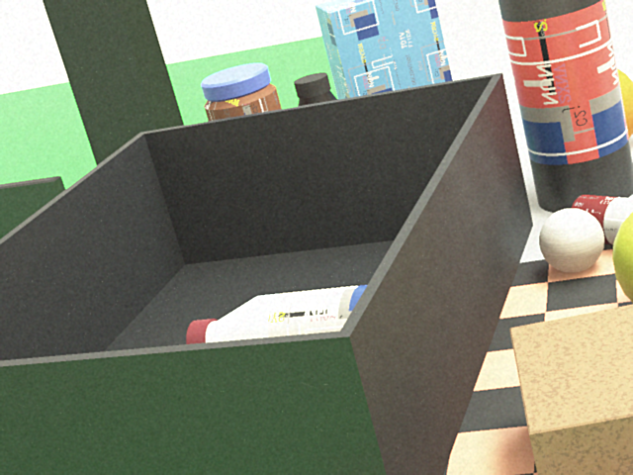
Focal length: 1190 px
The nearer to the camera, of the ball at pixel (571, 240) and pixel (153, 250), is the ball at pixel (571, 240).
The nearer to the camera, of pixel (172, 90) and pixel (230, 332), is pixel (230, 332).
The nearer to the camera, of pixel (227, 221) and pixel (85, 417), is pixel (85, 417).
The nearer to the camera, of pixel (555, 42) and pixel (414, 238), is pixel (414, 238).
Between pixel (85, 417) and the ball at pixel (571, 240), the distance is 353 mm.
